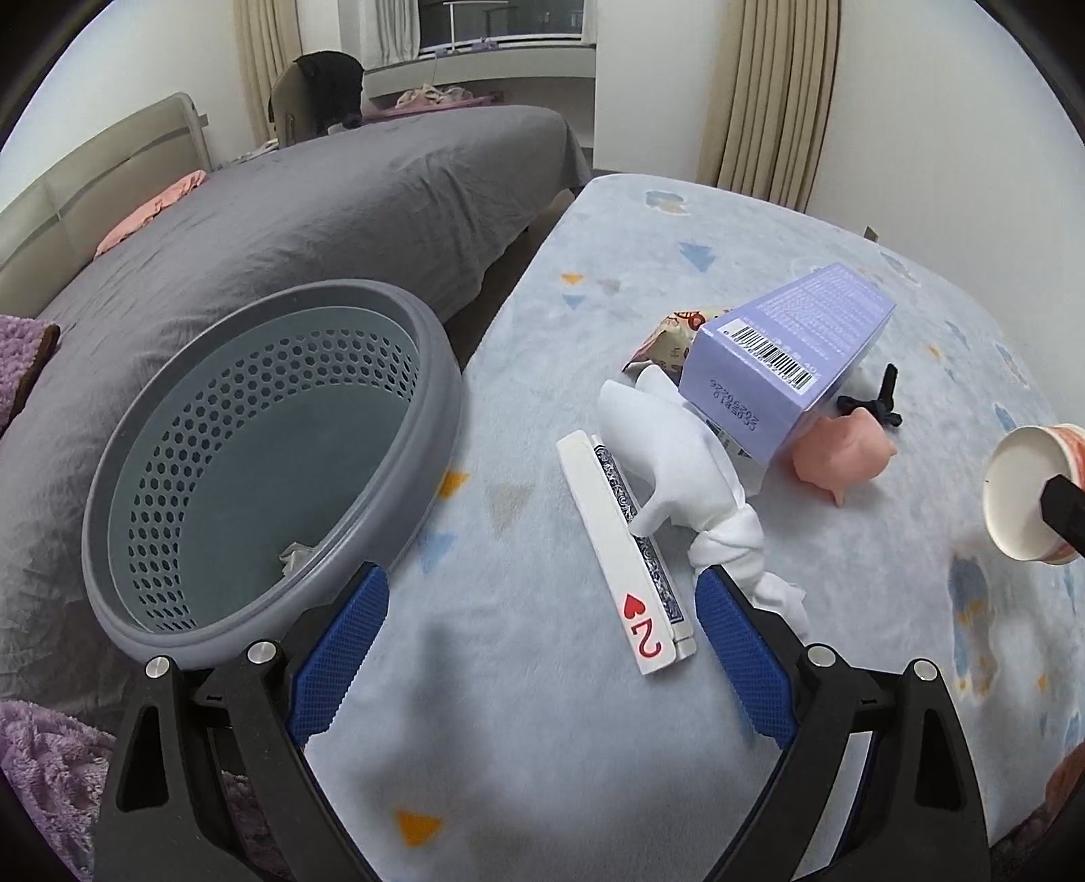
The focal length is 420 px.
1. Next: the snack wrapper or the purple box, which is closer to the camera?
purple box
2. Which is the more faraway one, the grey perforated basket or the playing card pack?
grey perforated basket
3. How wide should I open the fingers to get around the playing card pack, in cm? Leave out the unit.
1.9
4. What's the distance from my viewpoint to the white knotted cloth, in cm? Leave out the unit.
12.3
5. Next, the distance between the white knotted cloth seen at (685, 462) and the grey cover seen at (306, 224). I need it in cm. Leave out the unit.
47.8
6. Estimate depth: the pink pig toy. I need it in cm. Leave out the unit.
14.4
